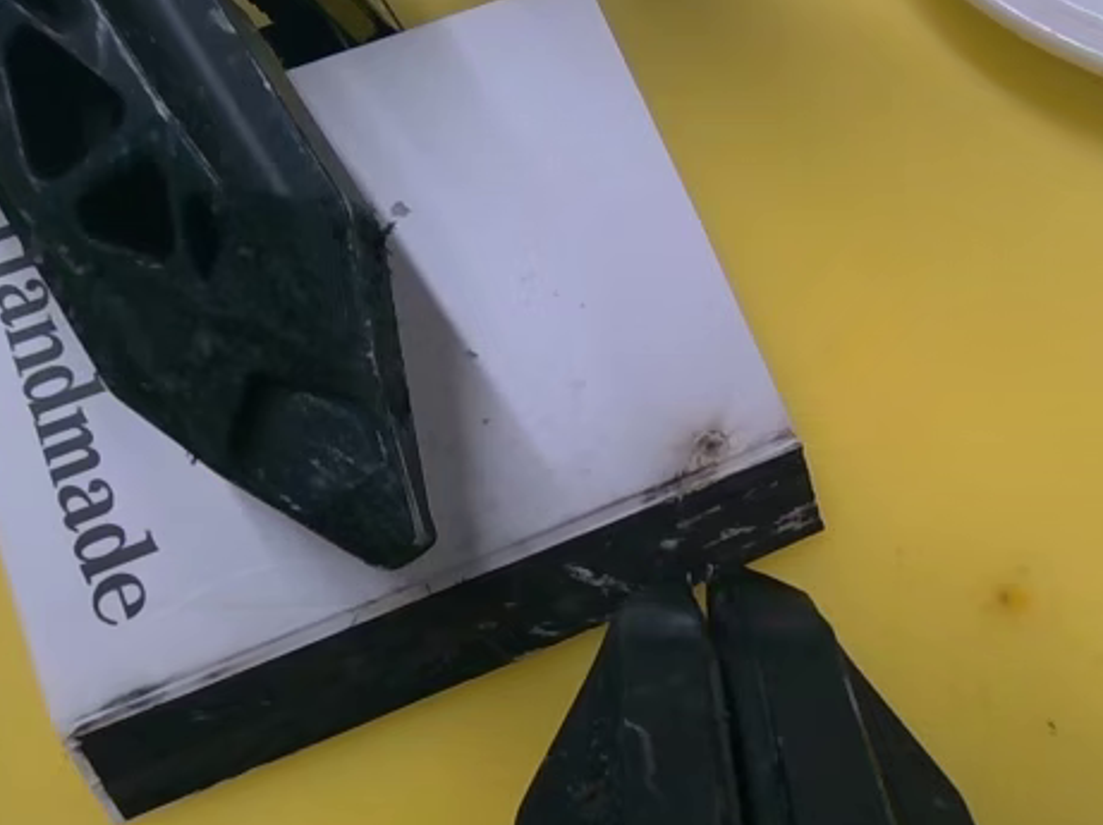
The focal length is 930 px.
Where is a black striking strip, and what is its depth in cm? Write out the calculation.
Pixel: (254, 716)
Opposite edges: (99, 779), (811, 491)
Apparent size = sqrt((811 - 99)^2 + (779 - 491)^2) = 768 px
Physical size: about 8.1 cm
Depth = focal length * physical size / apparent size = 930 * 8.1 / 768 = 9.8 cm
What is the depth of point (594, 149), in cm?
10.8
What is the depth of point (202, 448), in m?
0.085
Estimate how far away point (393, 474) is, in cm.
8.2
